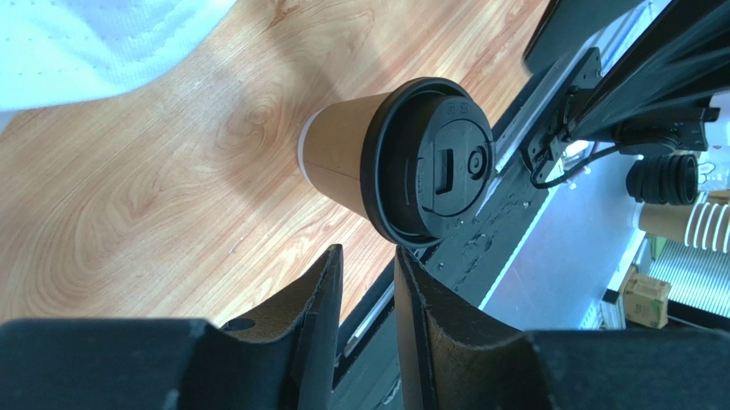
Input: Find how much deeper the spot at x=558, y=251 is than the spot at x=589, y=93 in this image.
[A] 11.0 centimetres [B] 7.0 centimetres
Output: A
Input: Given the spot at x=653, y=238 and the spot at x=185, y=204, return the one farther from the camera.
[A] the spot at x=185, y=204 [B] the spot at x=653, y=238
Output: B
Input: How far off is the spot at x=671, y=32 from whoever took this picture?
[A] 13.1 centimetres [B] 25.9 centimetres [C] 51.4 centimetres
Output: A
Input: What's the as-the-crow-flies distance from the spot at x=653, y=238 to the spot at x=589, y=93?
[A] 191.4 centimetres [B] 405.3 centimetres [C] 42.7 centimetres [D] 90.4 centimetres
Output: B
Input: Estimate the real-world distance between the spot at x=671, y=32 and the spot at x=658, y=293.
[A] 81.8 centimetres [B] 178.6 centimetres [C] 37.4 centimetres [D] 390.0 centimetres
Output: D
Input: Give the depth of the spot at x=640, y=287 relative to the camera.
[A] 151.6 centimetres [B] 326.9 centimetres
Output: B
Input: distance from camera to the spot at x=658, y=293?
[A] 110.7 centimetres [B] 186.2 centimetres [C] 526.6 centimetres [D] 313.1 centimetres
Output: D
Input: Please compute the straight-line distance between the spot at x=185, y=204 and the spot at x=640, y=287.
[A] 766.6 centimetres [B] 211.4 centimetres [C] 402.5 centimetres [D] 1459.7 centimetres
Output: C
